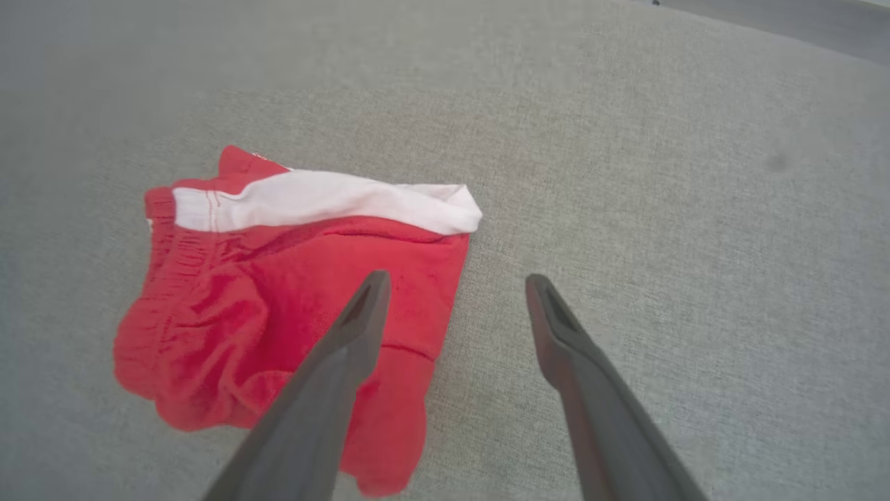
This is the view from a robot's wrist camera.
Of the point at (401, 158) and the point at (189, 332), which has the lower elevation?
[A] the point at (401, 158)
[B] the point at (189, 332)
A
